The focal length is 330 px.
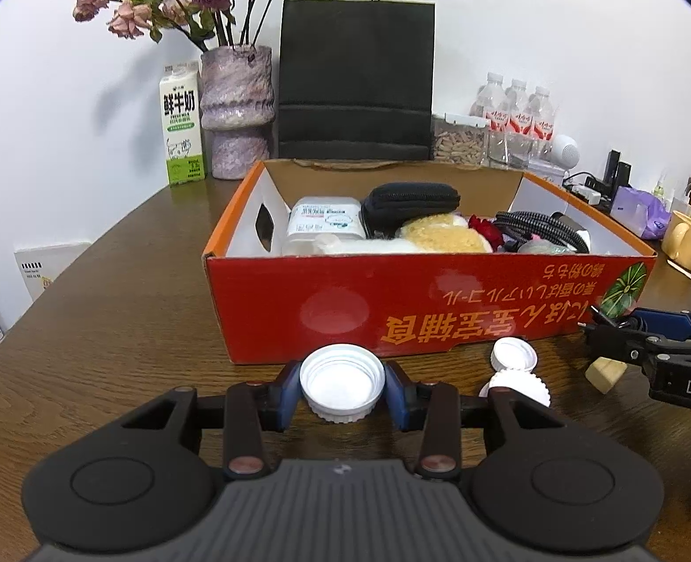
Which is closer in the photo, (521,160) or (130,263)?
(130,263)

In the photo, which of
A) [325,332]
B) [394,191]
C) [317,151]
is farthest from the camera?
[317,151]

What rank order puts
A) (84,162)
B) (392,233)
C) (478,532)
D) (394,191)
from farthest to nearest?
(84,162) > (392,233) > (394,191) > (478,532)

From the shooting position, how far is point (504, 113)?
1.783ft

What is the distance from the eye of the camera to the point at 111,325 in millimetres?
211

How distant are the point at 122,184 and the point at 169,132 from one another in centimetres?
26.2

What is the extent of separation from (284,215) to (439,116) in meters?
0.35

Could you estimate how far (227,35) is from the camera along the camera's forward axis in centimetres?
41.4

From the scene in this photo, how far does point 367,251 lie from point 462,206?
0.784 ft

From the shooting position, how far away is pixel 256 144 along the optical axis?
1.761 feet

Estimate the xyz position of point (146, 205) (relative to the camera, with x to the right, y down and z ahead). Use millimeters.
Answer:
(-324, -125, 456)

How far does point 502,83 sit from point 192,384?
71.6 centimetres

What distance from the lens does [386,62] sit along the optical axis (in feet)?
1.50

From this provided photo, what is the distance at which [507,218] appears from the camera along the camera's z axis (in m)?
0.24

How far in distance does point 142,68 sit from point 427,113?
609 mm

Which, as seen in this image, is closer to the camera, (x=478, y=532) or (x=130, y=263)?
(x=478, y=532)

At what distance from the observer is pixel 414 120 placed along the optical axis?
1.660 ft

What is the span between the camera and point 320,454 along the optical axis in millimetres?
141

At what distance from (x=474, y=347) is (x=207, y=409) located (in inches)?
6.63

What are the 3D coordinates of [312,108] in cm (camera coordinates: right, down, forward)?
(-5.5, -29.0, 49.7)

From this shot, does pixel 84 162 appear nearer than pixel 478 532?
No

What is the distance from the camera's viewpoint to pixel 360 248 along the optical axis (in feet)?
0.69

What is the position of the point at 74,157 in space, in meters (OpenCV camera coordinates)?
(-0.694, -0.323, 0.584)
